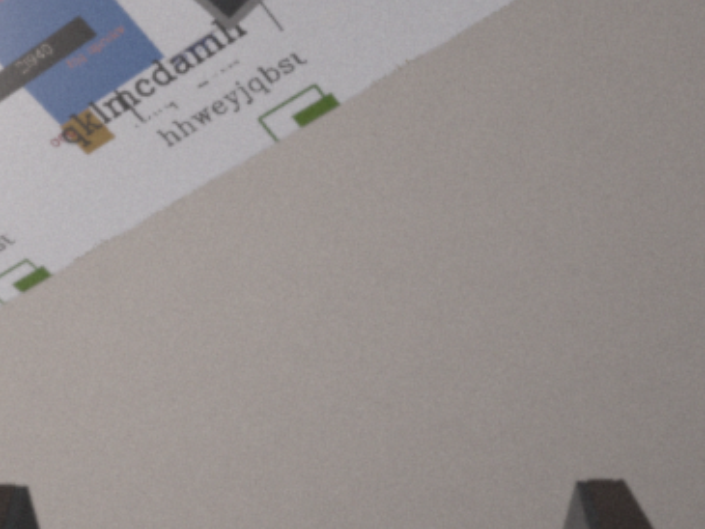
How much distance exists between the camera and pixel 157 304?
150.6 centimetres

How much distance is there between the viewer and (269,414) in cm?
166.8

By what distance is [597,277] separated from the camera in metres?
1.489

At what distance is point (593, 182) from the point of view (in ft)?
4.521

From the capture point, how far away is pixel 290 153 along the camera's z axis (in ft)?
4.384

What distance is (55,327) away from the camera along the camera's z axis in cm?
153.2
